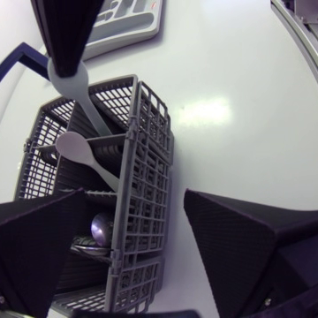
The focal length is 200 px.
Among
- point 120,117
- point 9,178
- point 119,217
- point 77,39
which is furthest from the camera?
point 9,178

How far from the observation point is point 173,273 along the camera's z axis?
21.1 centimetres

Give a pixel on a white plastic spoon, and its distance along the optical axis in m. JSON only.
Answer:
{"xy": [77, 147], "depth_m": 0.176}

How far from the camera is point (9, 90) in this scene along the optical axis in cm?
59.7

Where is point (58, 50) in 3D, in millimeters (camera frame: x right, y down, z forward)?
(-47, -51, 76)

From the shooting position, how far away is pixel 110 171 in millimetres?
216

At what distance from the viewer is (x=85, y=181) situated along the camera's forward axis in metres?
0.198

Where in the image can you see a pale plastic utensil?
(77, 88)

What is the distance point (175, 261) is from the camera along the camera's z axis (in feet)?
0.708

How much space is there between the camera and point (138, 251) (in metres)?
0.148

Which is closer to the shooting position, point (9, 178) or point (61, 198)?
point (61, 198)

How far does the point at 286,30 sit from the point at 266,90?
0.532 ft

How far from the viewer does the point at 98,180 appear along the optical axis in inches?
8.44

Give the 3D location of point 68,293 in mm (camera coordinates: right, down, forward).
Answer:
(-84, 137, 151)

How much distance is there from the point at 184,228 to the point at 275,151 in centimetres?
14.3

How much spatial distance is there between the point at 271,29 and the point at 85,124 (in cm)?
35.8

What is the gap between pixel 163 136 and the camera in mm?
213

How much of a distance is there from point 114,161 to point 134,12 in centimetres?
39.9

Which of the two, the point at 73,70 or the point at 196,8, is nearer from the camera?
the point at 73,70
